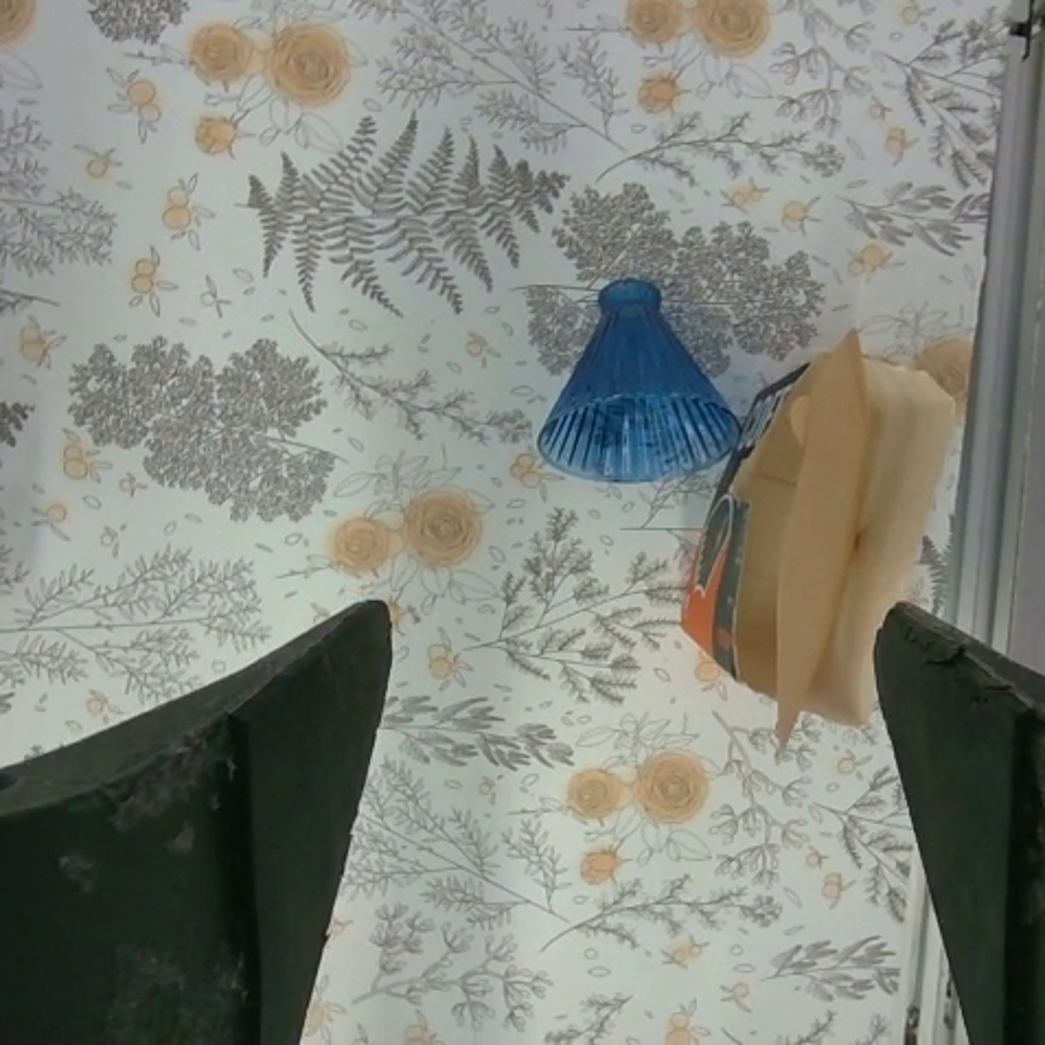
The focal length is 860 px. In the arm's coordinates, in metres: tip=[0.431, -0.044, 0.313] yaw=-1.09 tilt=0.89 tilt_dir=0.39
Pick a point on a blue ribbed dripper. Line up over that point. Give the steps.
Blue ribbed dripper: pixel (638, 415)
Where the gripper would land: (569, 557)
Error right in the image ≈ 0.036 m
Error up in the image ≈ 0.073 m
Image right, in the arm's axes = (cos(yaw), sin(yaw)) = (cos(-1.09), sin(-1.09)) = (0.462, -0.887)
Image up, in the arm's axes = (-sin(yaw), cos(yaw)) = (0.887, 0.462)
Move = error right × image right + error up × image up = 0.036 × (0.462, -0.887) + 0.073 × (0.887, 0.462) = (0.081, 0.002) m
Target = tip + move = (0.431, -0.044) + (0.081, 0.002) = (0.512, -0.042) m
Length of the move = √(0.081² + 0.002²) = 0.081 m
Lined up before the move (within 0.02 m)? 0.081 ≥ 0.02, so no
